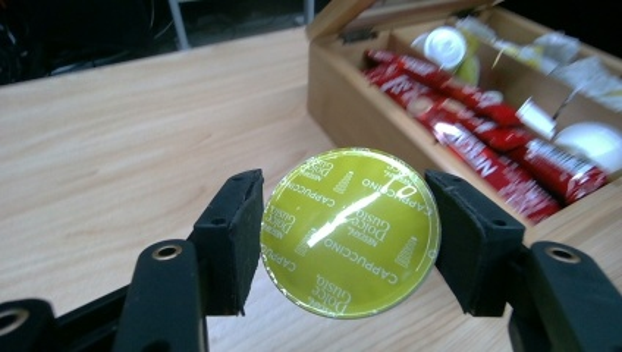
**Tell me how wide the yellow-green cappuccino capsule is. Answer in centimeters. Use a full sentence.**
The yellow-green cappuccino capsule is roughly 5 cm across.

**What's the depth to the yellow-green cappuccino capsule (centimeters)? Use a full sentence.**
The estimated depth of the yellow-green cappuccino capsule from the camera is 8 cm.

